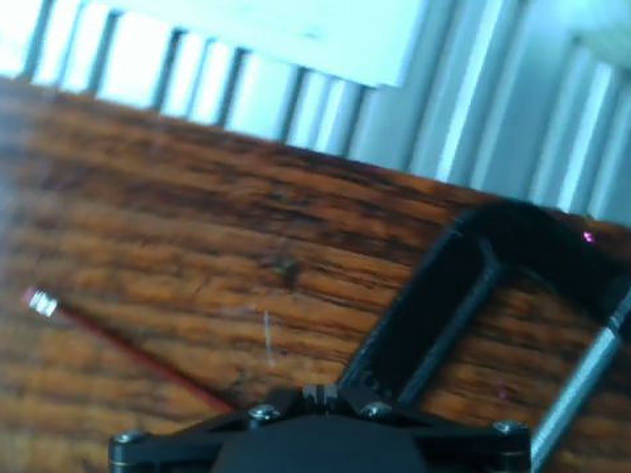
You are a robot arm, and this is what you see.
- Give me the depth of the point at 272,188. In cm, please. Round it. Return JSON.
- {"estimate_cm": 36}
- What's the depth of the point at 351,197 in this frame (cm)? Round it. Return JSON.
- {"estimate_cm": 36}
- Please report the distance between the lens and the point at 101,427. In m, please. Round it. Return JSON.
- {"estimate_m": 0.37}
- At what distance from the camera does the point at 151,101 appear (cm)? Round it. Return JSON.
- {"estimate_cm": 36}
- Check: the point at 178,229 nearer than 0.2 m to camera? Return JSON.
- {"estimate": false}
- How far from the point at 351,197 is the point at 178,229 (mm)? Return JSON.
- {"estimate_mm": 108}
